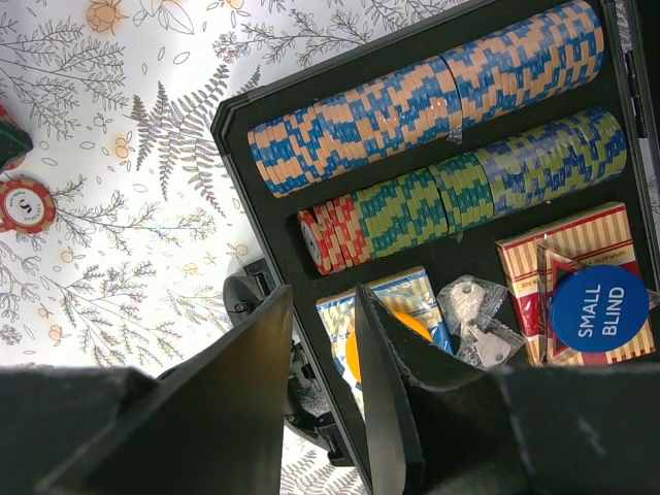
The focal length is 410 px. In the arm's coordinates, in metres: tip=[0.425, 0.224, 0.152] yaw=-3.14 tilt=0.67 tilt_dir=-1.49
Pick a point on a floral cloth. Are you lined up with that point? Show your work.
Floral cloth: pixel (116, 85)
Going straight down, the gripper lands at: (331, 253)
Gap right in the image: about -0.146 m
Gap up in the image: about 0.099 m
Image right, in the arm's axes = (cos(yaw), sin(yaw)) = (cos(-3.14), sin(-3.14)) = (-1.000, -0.002)
Image up, in the arm's axes = (-sin(yaw), cos(yaw)) = (0.002, -1.000)
Move = gap right * image right + gap up * image up = -0.146 * (-1.000, -0.002) + 0.099 * (0.002, -1.000) = (0.146, -0.099) m
Target = tip + move = (0.425, 0.224) + (0.146, -0.099) = (0.571, 0.125) m
Length of the move = sqrt(0.146^2 + (-0.099)^2) = 0.176 m
Lined up (within 0.02 m)? 0.176 >= 0.02, so no
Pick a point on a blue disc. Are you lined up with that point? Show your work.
Blue disc: pixel (599, 308)
Going straight down, the gripper lands at: (331, 253)
Gap right in the image: about 0.139 m
Gap up in the image: about -0.026 m
Image right, in the arm's axes = (cos(yaw), sin(yaw)) = (cos(-3.14), sin(-3.14)) = (-1.000, -0.002)
Image up, in the arm's axes = (-sin(yaw), cos(yaw)) = (0.002, -1.000)
Move = gap right * image right + gap up * image up = 0.139 * (-1.000, -0.002) + (-0.026) * (0.002, -1.000) = (-0.139, 0.026) m
Target = tip + move = (0.425, 0.224) + (-0.139, 0.026) = (0.286, 0.250) m
Length of the move = sqrt((-0.139)^2 + 0.026^2) = 0.141 m
Lined up (within 0.02 m)? 0.141 >= 0.02, so no
